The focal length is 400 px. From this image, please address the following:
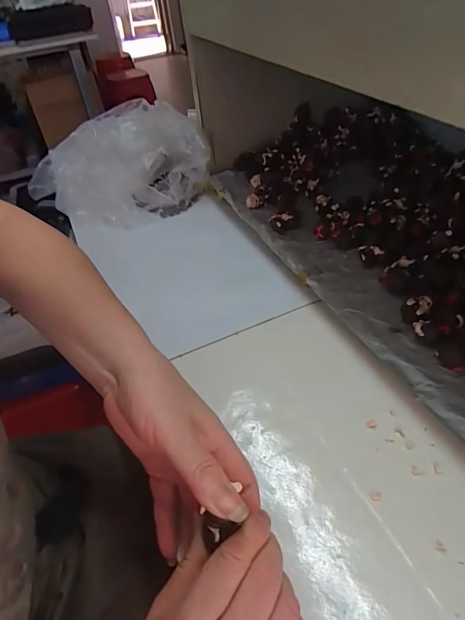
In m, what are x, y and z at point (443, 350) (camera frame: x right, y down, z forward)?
(0.188, 0.036, 0.353)

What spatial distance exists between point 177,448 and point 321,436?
0.144m

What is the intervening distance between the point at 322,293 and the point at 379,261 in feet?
0.275

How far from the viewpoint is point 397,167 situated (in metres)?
0.580

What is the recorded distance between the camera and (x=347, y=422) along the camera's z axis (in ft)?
1.084

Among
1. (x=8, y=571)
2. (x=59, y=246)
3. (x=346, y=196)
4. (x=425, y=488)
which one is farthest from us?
(x=346, y=196)

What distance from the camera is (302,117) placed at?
63.6 centimetres

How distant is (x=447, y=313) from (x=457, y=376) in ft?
0.213

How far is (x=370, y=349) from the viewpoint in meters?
0.373

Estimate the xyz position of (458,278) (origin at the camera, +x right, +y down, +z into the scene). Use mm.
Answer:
(230, -32, 403)

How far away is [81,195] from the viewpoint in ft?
1.968

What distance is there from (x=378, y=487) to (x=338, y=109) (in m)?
0.590

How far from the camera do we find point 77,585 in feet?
1.138

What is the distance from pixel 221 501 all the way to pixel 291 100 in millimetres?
687

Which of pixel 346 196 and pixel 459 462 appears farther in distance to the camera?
pixel 346 196

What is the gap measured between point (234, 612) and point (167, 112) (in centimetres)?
61.9

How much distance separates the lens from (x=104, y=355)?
0.278m

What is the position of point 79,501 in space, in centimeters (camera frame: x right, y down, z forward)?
(-15.5, 19.3, 39.9)

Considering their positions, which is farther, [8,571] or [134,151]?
[134,151]

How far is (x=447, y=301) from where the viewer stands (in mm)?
384

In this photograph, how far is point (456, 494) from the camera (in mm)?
282

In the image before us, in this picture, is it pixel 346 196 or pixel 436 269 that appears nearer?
pixel 436 269

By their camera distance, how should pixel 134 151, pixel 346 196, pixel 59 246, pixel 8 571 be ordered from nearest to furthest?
1. pixel 8 571
2. pixel 59 246
3. pixel 346 196
4. pixel 134 151
